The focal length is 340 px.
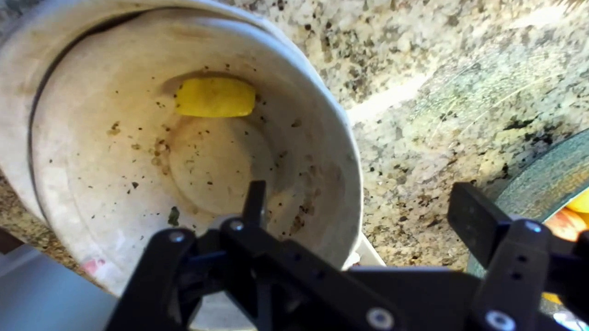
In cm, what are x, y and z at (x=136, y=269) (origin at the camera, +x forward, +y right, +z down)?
(9.3, -4.4, 2.9)

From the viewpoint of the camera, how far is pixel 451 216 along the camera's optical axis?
0.16m

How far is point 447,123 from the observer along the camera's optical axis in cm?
29.6

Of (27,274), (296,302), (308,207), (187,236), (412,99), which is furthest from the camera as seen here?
(27,274)

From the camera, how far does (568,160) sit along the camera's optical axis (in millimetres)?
253

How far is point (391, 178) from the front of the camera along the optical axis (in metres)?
0.32

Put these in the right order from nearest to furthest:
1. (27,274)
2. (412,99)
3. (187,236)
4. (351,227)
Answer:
(187,236), (351,227), (412,99), (27,274)

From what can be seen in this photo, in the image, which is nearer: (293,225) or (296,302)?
(296,302)

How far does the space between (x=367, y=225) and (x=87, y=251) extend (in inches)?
9.72

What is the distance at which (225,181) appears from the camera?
10.45 inches

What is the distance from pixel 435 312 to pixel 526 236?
0.05 m

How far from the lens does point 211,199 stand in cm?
27.0

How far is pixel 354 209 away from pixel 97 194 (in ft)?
0.52

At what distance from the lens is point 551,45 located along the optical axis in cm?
26.8

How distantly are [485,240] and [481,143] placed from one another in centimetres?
21.3

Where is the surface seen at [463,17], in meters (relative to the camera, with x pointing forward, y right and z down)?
(0.247, 0.122, -0.108)

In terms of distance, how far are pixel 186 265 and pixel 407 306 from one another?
6.2 centimetres

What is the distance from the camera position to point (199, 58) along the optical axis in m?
0.18

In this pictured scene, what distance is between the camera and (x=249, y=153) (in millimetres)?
254

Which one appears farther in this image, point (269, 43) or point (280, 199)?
point (280, 199)

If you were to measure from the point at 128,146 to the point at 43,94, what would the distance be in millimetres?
69

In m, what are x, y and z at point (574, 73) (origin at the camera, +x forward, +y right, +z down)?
(0.285, 0.235, -0.078)
